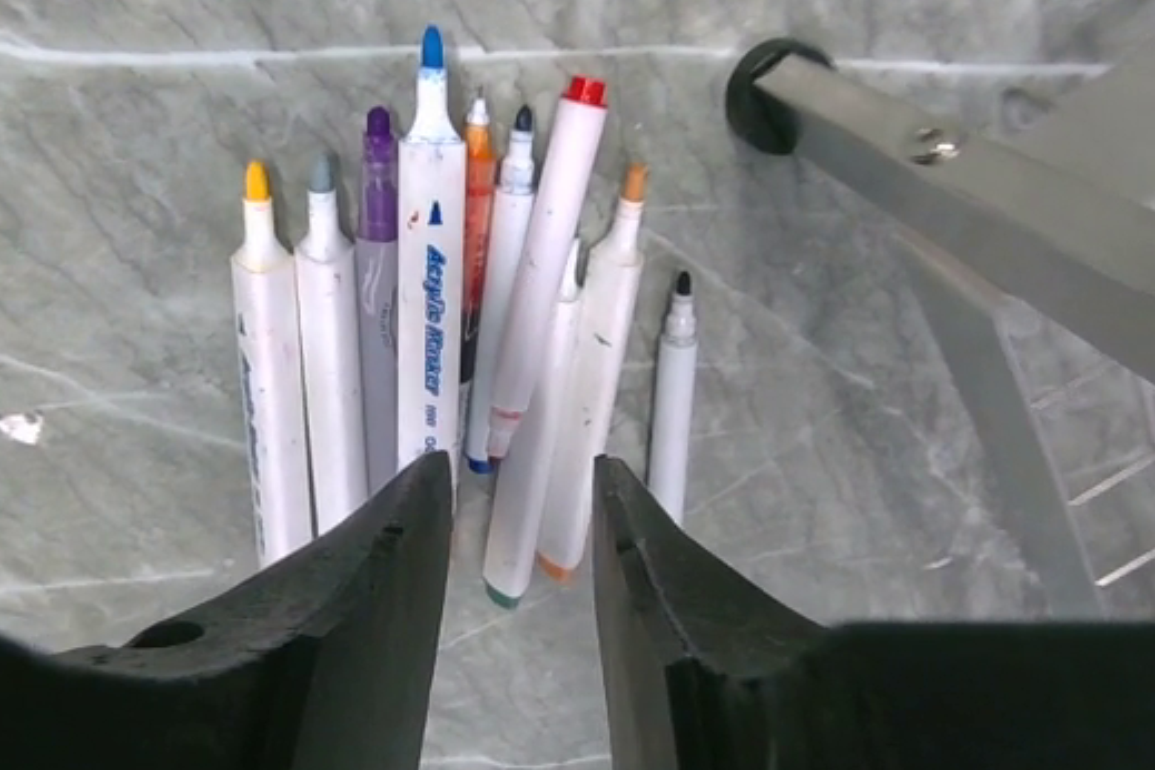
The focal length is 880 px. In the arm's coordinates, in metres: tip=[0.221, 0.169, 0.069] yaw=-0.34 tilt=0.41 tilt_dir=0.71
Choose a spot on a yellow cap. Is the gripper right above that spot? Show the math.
Yellow cap: at (257, 183)
Going straight down, the gripper lands at: (476, 335)
Gap right in the image: about -0.041 m
Gap up in the image: about 0.038 m
Image right, in the arm's axes = (cos(yaw), sin(yaw)) = (cos(-0.34), sin(-0.34)) = (0.943, -0.333)
Image up, in the arm's axes = (-sin(yaw), cos(yaw)) = (0.333, 0.943)
Move = gap right * image right + gap up * image up = -0.041 * (0.943, -0.333) + 0.038 * (0.333, 0.943) = (-0.026, 0.049) m
New position = tip + move = (0.221, 0.169) + (-0.026, 0.049) = (0.195, 0.218) m
Distance to move = sqrt((-0.026)^2 + 0.049^2) = 0.055 m
Lined up (within 0.02 m)? 0.055 >= 0.02, so no
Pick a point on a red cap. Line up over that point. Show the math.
Red cap: at (588, 92)
Going straight down, the gripper lands at: (476, 335)
Gap right in the image: about 0.024 m
Gap up in the image: about 0.052 m
Image right, in the arm's axes = (cos(yaw), sin(yaw)) = (cos(-0.34), sin(-0.34)) = (0.943, -0.333)
Image up, in the arm's axes = (-sin(yaw), cos(yaw)) = (0.333, 0.943)
Move = gap right * image right + gap up * image up = 0.024 * (0.943, -0.333) + 0.052 * (0.333, 0.943) = (0.040, 0.041) m
New position = tip + move = (0.221, 0.169) + (0.040, 0.041) = (0.261, 0.210) m
Distance to move = sqrt(0.040^2 + 0.041^2) = 0.057 m
Lined up already (within 0.02 m)? 0.057 >= 0.02, so no
